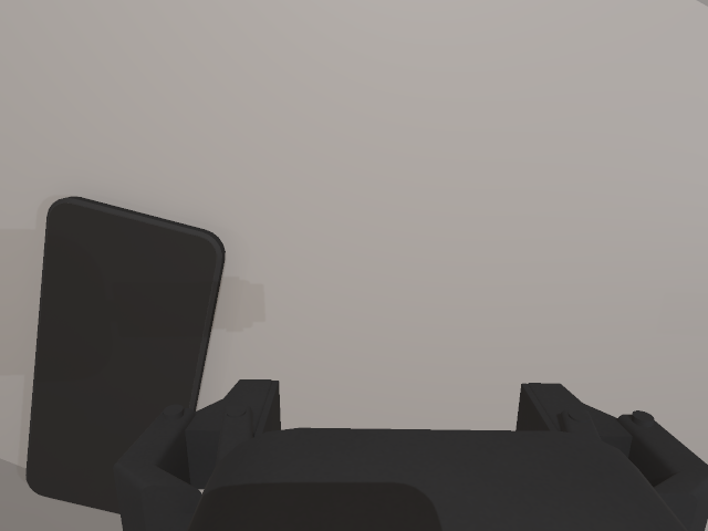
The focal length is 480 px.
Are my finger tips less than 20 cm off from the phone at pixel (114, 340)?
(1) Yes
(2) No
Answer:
(1)
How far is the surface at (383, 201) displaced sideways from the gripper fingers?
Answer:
Left by 0.1 cm.
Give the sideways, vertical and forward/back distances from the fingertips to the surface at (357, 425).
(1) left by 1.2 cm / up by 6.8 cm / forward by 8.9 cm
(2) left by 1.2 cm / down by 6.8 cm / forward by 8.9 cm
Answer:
(2)
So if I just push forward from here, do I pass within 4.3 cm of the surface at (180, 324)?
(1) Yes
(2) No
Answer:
(2)
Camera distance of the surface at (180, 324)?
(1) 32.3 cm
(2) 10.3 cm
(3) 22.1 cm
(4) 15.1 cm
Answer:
(3)
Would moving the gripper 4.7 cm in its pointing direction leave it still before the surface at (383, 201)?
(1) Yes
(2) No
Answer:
(1)
